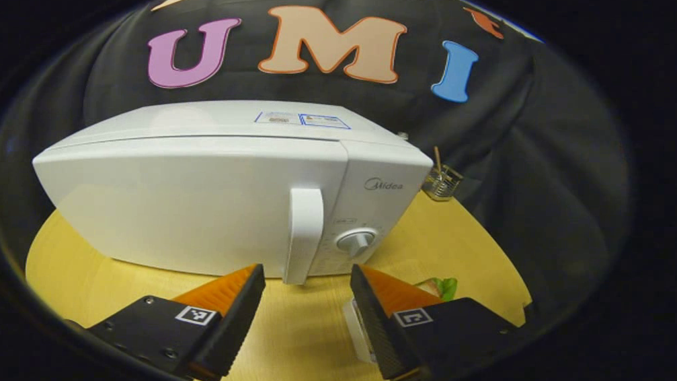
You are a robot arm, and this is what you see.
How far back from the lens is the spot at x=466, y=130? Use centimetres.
55.3 cm.
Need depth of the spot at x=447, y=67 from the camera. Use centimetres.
45.5 cm.
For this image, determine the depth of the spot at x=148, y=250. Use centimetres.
17.4 cm.
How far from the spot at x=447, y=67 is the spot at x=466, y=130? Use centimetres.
21.9 cm.
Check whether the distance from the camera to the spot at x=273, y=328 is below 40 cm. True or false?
True.
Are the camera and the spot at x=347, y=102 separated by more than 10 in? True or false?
True.
